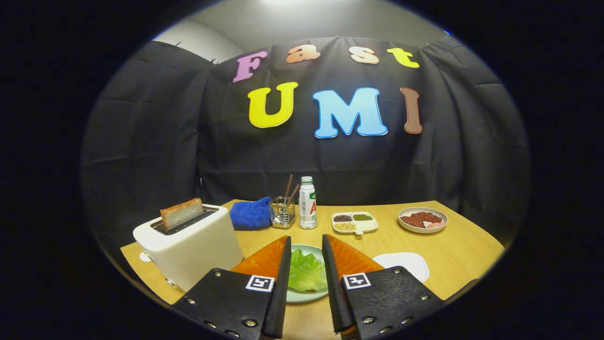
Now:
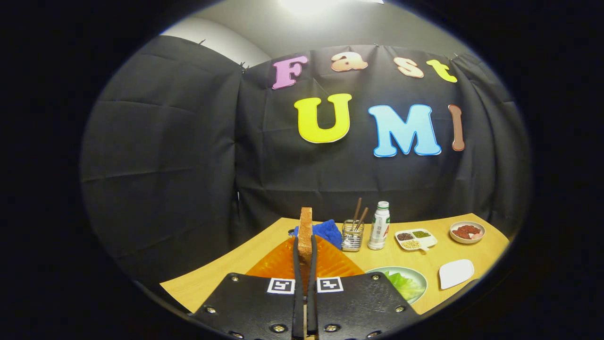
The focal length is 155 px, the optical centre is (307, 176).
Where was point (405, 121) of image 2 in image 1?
[348, 103]
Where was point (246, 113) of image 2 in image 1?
[209, 104]
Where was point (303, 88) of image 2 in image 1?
[258, 79]
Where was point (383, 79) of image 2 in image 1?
[334, 66]
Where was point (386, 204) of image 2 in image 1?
[309, 178]
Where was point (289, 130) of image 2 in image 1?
[242, 117]
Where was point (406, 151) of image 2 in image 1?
[347, 132]
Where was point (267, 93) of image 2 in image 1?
[227, 86]
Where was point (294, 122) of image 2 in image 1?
[246, 110]
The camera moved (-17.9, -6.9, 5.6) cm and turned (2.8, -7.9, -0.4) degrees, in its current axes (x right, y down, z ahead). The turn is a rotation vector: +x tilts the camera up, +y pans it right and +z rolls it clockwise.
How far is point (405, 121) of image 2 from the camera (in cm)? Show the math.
Same point in image 1: (348, 103)
Lens distortion: too large to triangulate
Depth by eye ≈ 60.8 cm
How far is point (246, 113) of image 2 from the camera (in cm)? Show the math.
Same point in image 1: (209, 104)
Lens distortion: too large to triangulate
Depth by eye ≈ 92.5 cm
